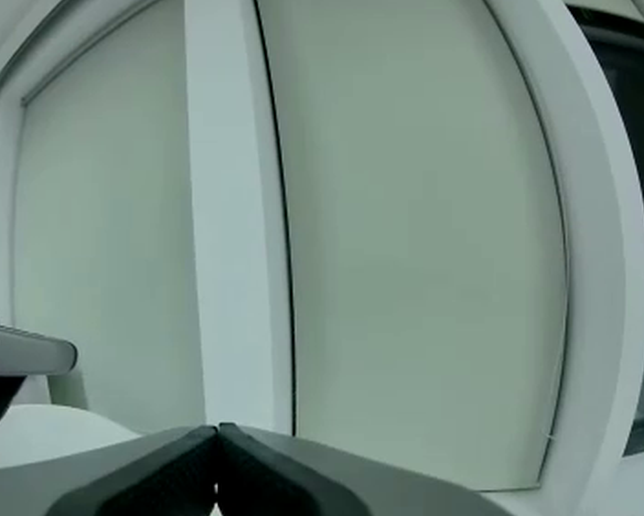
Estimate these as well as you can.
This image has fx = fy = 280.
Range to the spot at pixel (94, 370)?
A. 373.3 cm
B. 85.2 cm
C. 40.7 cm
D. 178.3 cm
B. 85.2 cm

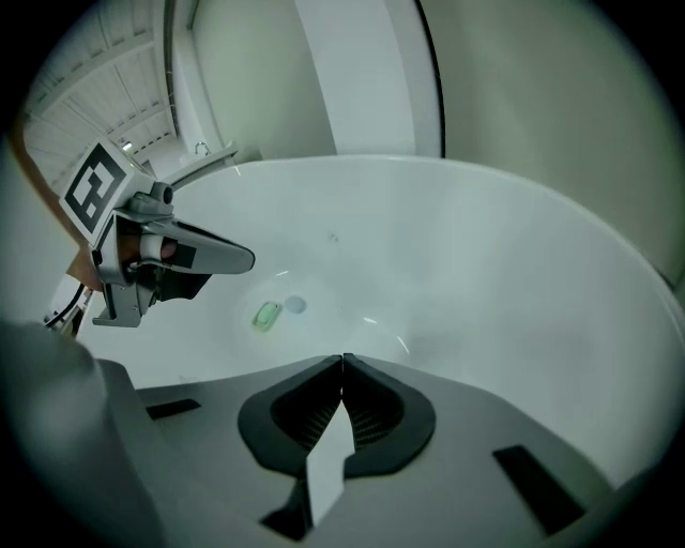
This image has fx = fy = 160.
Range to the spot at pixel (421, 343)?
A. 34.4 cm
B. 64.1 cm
A. 34.4 cm

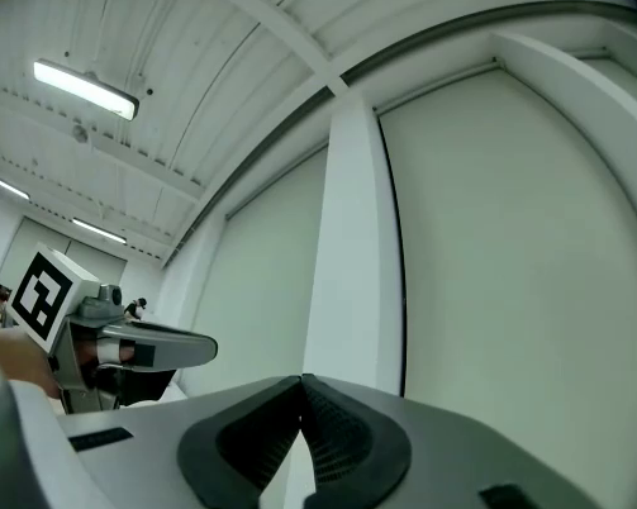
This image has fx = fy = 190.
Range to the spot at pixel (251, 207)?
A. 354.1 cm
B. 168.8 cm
B. 168.8 cm

